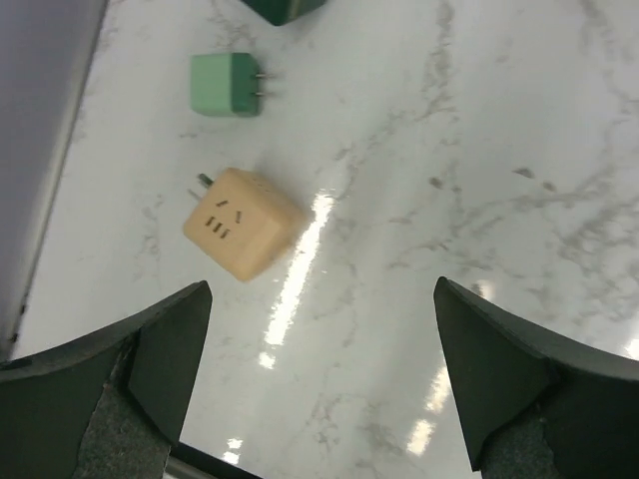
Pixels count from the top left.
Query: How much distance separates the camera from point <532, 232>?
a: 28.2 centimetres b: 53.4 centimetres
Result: a
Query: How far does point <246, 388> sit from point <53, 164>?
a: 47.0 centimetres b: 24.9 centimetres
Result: b
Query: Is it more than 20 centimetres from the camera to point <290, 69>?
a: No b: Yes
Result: b
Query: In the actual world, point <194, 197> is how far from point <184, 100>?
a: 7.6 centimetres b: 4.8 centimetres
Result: a
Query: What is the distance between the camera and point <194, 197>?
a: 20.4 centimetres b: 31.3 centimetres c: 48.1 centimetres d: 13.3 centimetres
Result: b
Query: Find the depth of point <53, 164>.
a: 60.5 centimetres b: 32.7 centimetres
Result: b
